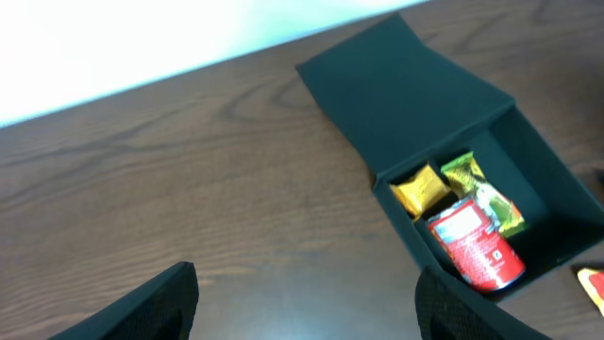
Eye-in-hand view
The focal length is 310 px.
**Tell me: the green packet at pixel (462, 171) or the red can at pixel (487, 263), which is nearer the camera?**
The red can.

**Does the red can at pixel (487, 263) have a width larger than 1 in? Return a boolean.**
True

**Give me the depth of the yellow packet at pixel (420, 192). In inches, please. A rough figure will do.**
16 in.

